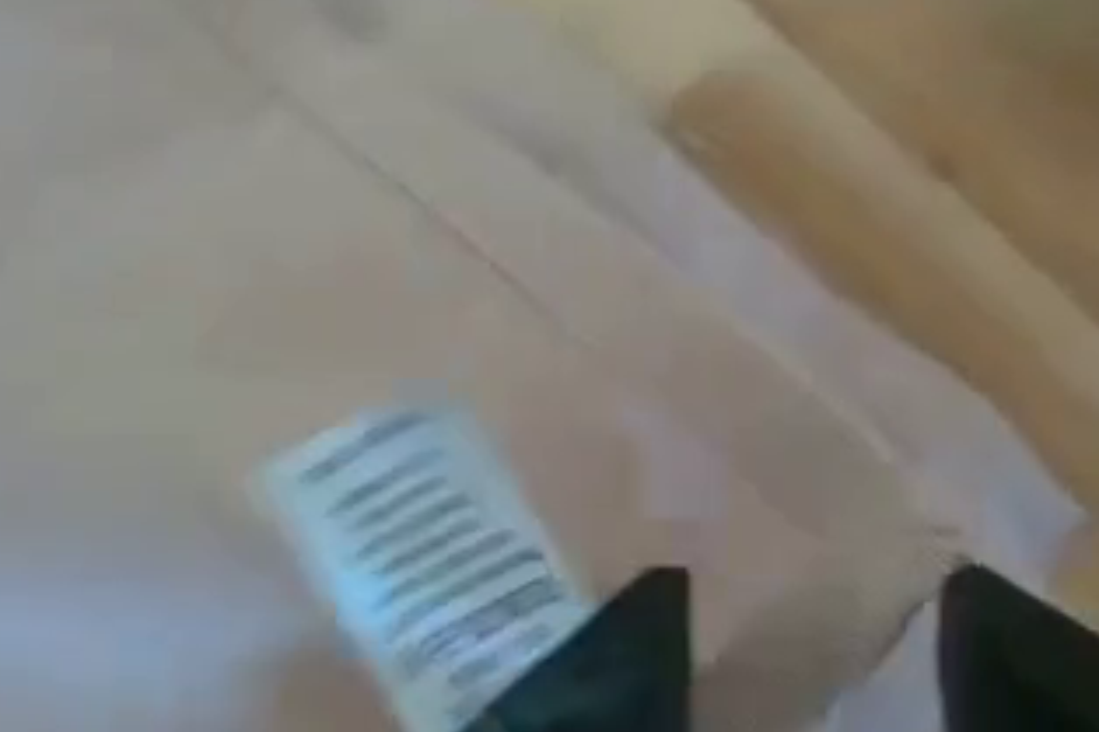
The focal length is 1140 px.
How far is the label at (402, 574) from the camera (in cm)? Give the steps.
True span ~ 2.5 cm
Edge pixels: (337, 613), (523, 502)
Span in pixels = sqrt((523 - 337)**2 + (613 - 502)**2) = 217 px
Depth = focal length * true span / span in pixels = 1140 * 2.5 / 217 = 13.1 cm
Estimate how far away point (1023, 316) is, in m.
0.165
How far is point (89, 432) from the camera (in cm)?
12.9
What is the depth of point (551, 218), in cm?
15.3
